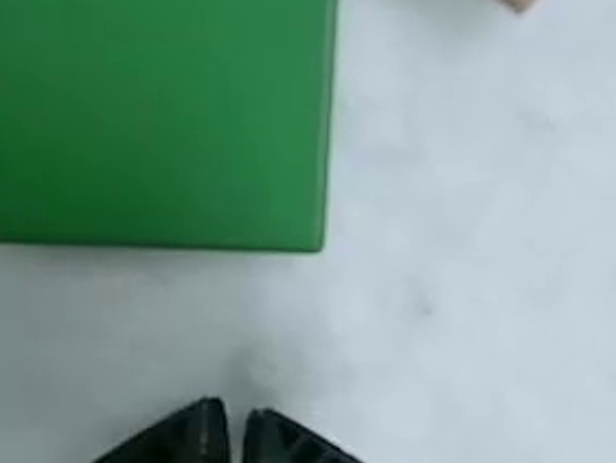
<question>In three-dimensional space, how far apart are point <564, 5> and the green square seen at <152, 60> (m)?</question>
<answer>0.042 m or so.</answer>
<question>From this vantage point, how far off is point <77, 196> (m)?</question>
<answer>Somewhere near 0.103 m.</answer>
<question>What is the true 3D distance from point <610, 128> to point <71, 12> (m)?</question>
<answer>Around 0.056 m, point to point.</answer>
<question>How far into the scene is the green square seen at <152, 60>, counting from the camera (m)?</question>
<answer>Maybe 0.098 m.</answer>
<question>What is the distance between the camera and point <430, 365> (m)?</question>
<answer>About 0.115 m from the camera.</answer>
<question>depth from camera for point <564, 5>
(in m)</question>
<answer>About 0.103 m from the camera.</answer>
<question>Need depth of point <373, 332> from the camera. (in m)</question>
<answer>It's 0.114 m away.</answer>
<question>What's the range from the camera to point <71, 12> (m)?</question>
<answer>I'd estimate 0.097 m.</answer>
